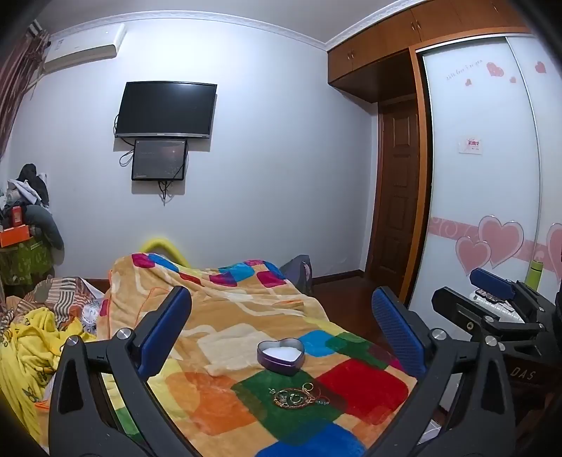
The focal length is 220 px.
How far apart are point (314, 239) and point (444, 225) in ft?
4.028

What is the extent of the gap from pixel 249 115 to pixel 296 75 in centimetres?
64.4

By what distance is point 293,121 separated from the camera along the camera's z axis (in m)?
1.708

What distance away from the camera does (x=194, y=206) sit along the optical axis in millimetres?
1500

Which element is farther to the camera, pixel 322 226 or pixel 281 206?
pixel 322 226

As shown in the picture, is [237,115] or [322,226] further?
[322,226]

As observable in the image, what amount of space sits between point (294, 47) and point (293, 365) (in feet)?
7.658

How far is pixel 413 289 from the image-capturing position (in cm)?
114.6

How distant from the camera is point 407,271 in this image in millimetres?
1154

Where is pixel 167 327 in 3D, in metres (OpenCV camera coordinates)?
(-0.052, 0.046, 0.081)

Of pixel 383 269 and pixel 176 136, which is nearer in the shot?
pixel 176 136

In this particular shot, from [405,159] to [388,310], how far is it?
7.063ft

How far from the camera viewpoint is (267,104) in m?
1.581

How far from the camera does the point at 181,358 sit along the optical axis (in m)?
0.350

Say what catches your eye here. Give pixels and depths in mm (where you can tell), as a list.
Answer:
- sliding wardrobe [481, 176]
- TV [167, 109]: 1197 mm
- colourful patchwork blanket [362, 390]: 294 mm
- purple heart-shaped tin [280, 355]: 393 mm

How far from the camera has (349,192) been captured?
6.938ft

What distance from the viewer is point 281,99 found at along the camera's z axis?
162.2cm

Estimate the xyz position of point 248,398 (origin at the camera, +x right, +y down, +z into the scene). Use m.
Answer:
(-0.056, 0.290, 0.276)
